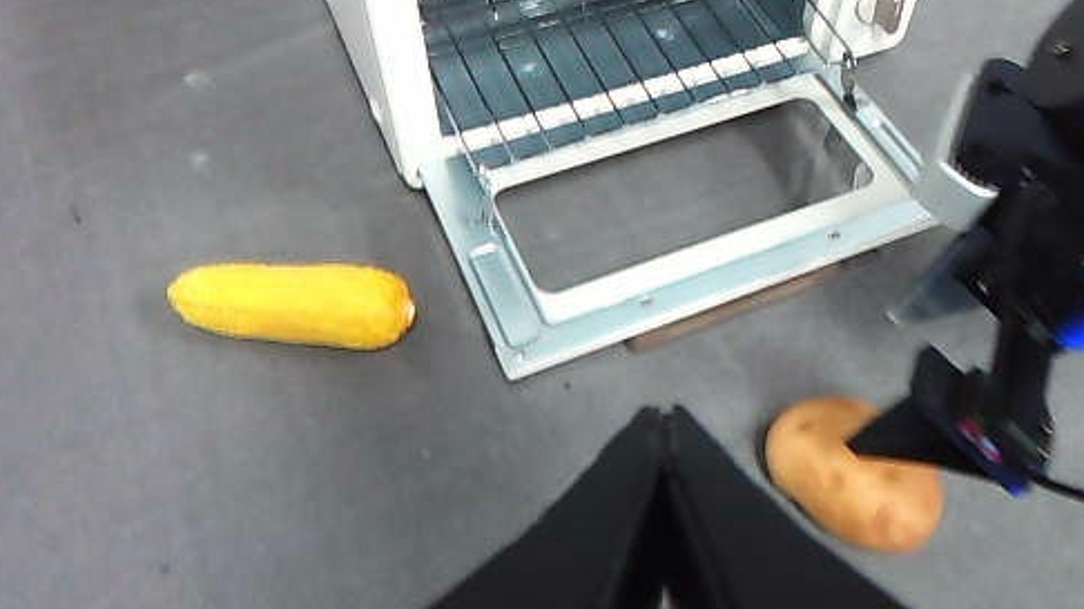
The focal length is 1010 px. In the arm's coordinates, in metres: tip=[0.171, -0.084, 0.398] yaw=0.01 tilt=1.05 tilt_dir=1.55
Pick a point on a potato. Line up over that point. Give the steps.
Potato: pixel (850, 471)
Where the gripper would land: below the image
Gap right in the image ≈ 0.112 m
Gap up in the image ≈ 0.178 m
Image right, in the arm's axes = (cos(yaw), sin(yaw)) = (cos(0.01), sin(0.01)) = (1.000, 0.010)
Image up, in the arm's axes = (-sin(yaw), cos(yaw)) = (-0.010, 1.000)
Move = gap right * image right + gap up * image up = 0.112 * (1.000, 0.010) + 0.178 * (-0.010, 1.000) = (0.110, 0.179) m
Target = tip + move = (0.171, -0.084) + (0.110, 0.179) = (0.281, 0.095) m
Distance to move = sqrt(0.110^2 + 0.179^2) = 0.210 m
Lined up to begin with (within 0.02 m)? 0.210 >= 0.02, so no
